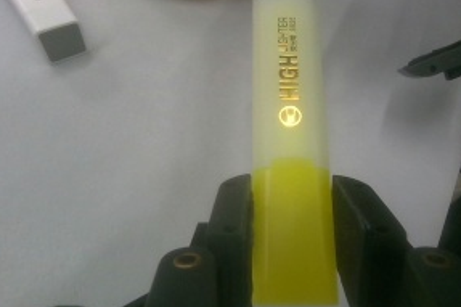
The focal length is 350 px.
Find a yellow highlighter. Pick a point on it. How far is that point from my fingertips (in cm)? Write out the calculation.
Where the fingertips would meet: pixel (288, 206), depth ≈ 11.4 cm
Yellow highlighter: pixel (293, 264), depth ≈ 8.0 cm
Forward = object depth − fingertip depth = 8.0 − 11.4 = -3.4 cm
Right of the fingertips ≈ -0.2 cm
Down from the fingertips ≈ 1.1 cm
Straight-line distance = √(forward² + right² + down²) = √((-3.4)² + (-0.2)² + 1.1²) = 3.6 cm
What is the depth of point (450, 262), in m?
0.068
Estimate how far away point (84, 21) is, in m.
0.173
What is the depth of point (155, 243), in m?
0.135
